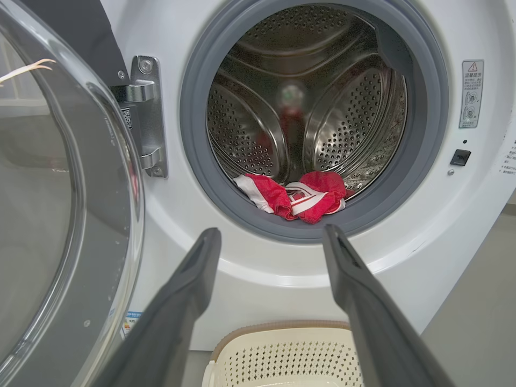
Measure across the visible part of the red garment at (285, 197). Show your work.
Real size: about 14.6 cm
Edges: (252, 199), (344, 196)
Size in the image = sqrt((344 - 252)^2 + (199 - 196)^2) = 92 px
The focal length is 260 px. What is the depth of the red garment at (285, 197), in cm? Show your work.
Depth = focal length * real size / size in the image = 260 * 14.6 / 92 = 41.3 cm
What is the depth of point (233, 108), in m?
0.590
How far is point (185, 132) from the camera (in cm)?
29.6
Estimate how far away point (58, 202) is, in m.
0.182
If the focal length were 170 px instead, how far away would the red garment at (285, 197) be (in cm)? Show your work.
Depth = focal length * real size / size in the image = 170 * 14.6 / 92 = 27.0 cm
